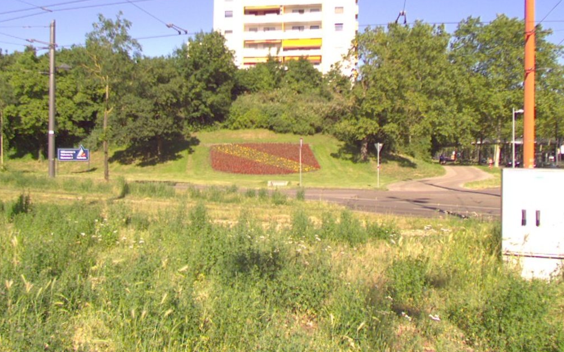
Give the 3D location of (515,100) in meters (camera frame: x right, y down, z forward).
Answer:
(27.98, -8.92, 69.66)

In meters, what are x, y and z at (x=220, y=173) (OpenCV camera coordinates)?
(-4.84, -0.22, 43.70)

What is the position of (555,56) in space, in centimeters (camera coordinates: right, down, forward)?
(3382, -1454, 7205)

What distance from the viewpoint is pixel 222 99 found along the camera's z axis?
53.1 metres

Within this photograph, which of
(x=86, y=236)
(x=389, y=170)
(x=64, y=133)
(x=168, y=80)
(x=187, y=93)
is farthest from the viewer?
(x=64, y=133)

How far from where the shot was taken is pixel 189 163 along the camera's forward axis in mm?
47586

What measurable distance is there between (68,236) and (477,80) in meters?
72.7

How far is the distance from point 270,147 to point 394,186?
45.7 ft

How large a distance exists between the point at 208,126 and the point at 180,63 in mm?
6507

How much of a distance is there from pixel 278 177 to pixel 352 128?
302 inches

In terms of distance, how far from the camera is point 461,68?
70641mm

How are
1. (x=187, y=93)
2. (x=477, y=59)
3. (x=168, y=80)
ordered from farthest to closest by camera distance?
(x=477, y=59) > (x=187, y=93) > (x=168, y=80)

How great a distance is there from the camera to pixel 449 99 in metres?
71.2

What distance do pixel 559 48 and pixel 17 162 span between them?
66.1 m

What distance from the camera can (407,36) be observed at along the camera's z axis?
248ft

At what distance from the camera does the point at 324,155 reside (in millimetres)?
49770

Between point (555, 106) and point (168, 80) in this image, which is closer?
point (168, 80)

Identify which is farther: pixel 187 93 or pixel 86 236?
pixel 187 93

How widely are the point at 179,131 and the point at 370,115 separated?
16158mm

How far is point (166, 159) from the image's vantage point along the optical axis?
48.5 metres

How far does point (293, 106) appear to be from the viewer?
2172 inches

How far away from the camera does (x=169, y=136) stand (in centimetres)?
4509

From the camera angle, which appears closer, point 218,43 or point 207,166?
point 207,166
